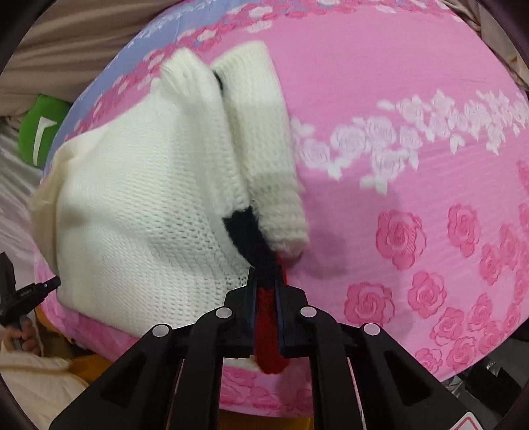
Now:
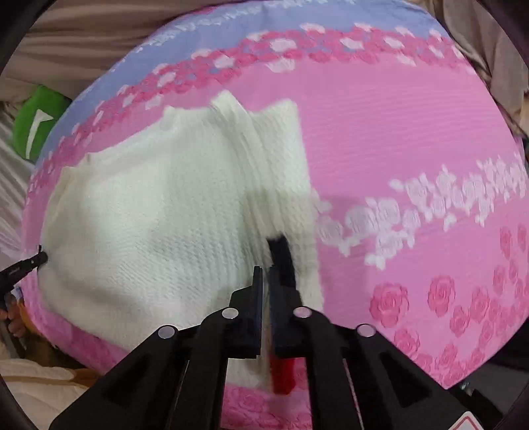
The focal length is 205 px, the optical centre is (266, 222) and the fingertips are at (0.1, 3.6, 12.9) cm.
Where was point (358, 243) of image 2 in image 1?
[350, 164]
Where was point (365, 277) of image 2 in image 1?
[363, 203]
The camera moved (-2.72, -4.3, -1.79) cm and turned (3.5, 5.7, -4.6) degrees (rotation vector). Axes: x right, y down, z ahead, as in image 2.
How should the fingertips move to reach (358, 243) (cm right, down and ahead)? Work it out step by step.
In image 1: (350, 164)
Lens distortion: too large to triangulate
Estimated depth ≈ 14.8 cm
Right of the camera ≈ 7.2 cm
Down from the camera ≈ 1.7 cm
From the fingertips = (right, down, depth) − fingertips = (7.2, 1.7, 14.8) − (0.1, 3.6, 12.9) = (7.1, -1.9, 1.9) cm
Between the fingers? no
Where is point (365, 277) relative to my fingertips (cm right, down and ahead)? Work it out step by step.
In image 1: (363, 203)
Lens distortion: too large to triangulate
Estimated depth ≈ 14.2 cm
Right of the camera ≈ 7.8 cm
Down from the camera ≈ 4.3 cm
From the fingertips = (right, down, depth) − fingertips = (7.8, 4.3, 14.2) − (0.1, 3.6, 12.9) = (7.7, 0.7, 1.3) cm
Between the fingers? no
